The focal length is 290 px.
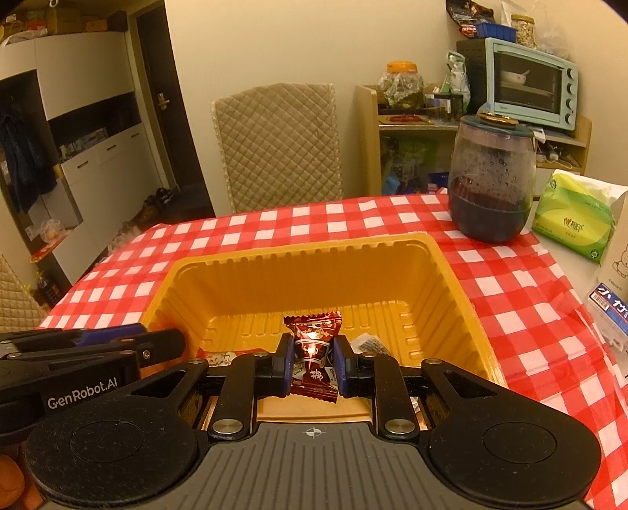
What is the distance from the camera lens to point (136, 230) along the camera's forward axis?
7.255 feet

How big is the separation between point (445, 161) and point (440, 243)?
38.77 inches

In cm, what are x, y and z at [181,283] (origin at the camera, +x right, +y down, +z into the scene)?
(-13.8, 1.3, 28.7)

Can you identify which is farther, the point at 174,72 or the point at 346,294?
the point at 174,72

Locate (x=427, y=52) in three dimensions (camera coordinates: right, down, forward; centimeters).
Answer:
(46.9, -89.8, 88.6)

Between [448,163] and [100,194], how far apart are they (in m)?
2.461

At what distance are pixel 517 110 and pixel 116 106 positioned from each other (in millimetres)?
3088

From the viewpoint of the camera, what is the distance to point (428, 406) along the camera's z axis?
7.6 centimetres

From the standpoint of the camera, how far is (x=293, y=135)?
0.948 meters

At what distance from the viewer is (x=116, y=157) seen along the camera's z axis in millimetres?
2038

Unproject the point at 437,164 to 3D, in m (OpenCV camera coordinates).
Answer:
(0.546, -0.472, 1.151)

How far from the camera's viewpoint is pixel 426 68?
931 millimetres

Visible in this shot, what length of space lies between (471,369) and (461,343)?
0.023 metres

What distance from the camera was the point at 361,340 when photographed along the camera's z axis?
0.248m

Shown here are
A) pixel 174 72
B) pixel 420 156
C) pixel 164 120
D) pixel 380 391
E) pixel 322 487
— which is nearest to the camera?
pixel 322 487

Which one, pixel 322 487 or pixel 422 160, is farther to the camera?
pixel 422 160

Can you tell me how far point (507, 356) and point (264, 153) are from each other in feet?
3.192

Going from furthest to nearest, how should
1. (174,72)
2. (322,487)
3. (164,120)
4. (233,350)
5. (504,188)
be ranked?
1. (164,120)
2. (174,72)
3. (504,188)
4. (233,350)
5. (322,487)

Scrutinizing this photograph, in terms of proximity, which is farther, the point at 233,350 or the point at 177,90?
the point at 177,90

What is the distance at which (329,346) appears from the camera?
13.5cm

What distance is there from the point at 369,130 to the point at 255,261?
0.772m

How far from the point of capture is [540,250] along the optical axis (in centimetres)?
32.2

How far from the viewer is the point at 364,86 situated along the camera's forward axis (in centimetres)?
94.0
